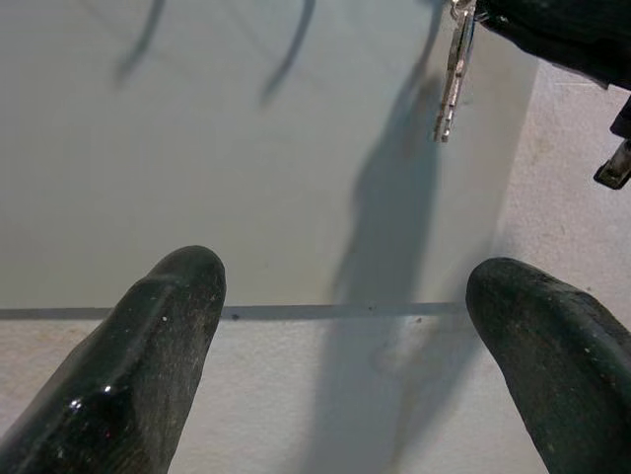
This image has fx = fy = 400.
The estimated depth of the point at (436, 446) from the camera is 11.9 inches.
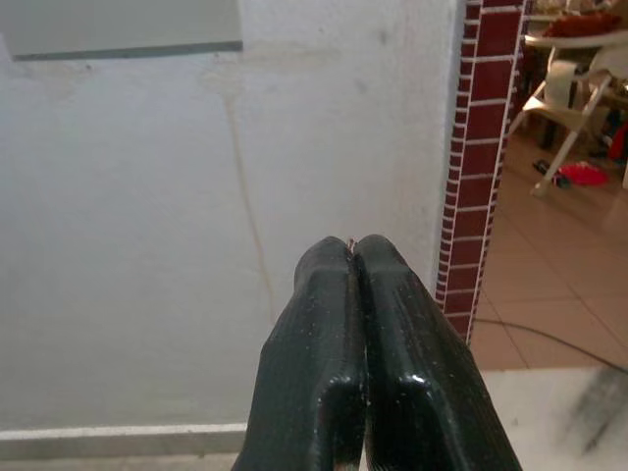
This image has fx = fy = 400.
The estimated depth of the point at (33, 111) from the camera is 21.2 inches.
